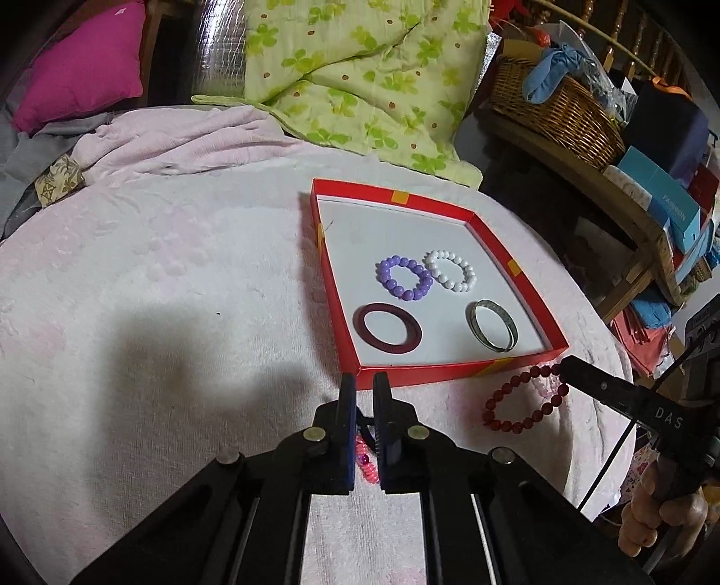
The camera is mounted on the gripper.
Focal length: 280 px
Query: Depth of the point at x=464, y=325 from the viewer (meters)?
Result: Looks like 0.254 meters.
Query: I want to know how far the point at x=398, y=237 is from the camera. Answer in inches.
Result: 12.7 inches or so.
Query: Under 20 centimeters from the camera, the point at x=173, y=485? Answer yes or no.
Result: yes
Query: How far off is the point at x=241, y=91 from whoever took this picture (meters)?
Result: 0.580 meters, roughly.
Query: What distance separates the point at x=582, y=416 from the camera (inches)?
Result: I'd say 8.9 inches.
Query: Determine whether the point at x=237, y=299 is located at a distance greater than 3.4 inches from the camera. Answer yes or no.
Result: yes
